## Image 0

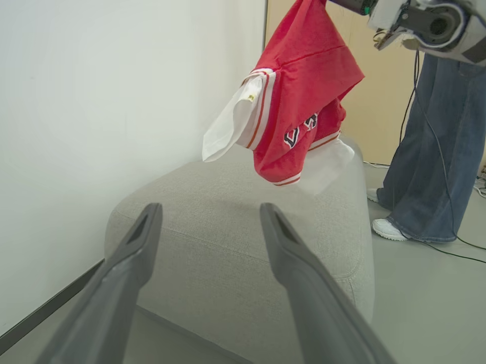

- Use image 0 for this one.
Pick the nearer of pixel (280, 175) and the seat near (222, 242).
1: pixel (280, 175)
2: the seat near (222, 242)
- 1
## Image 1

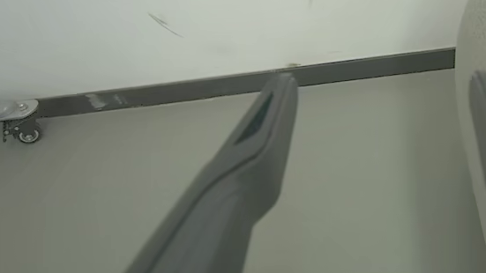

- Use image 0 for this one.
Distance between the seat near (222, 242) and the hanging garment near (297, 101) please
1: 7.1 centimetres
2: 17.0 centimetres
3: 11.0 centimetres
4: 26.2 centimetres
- 4
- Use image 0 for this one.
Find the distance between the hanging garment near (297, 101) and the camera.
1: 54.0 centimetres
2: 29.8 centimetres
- 2
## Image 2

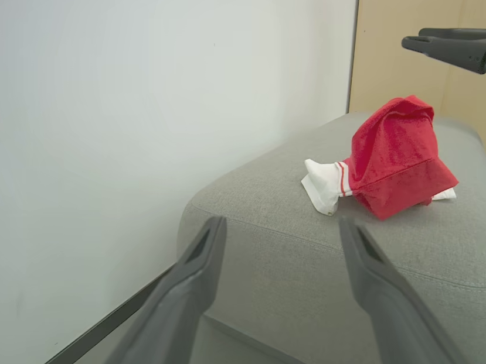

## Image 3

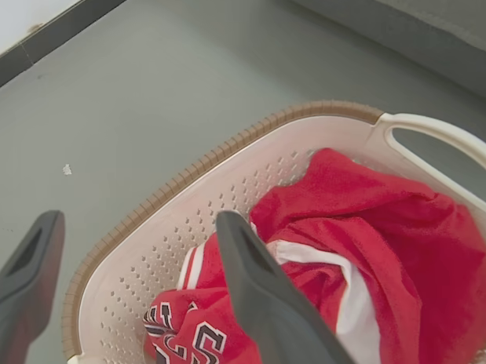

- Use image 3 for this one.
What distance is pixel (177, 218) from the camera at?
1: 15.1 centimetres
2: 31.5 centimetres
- 2
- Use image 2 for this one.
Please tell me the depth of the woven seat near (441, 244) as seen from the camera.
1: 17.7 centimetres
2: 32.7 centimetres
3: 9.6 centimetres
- 2
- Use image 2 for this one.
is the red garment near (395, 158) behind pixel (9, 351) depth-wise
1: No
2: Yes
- 1
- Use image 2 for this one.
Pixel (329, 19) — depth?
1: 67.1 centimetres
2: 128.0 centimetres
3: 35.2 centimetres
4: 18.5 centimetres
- 2
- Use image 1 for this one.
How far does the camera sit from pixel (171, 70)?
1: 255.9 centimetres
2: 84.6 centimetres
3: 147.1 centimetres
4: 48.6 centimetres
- 2
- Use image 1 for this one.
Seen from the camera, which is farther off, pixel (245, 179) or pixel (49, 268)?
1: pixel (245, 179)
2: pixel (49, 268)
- 2
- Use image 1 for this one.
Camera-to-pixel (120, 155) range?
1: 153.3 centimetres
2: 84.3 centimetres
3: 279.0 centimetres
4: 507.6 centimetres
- 2
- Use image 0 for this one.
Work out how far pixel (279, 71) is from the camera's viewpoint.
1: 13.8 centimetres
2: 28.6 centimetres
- 2
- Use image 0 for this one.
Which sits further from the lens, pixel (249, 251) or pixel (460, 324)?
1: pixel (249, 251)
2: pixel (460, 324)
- 2
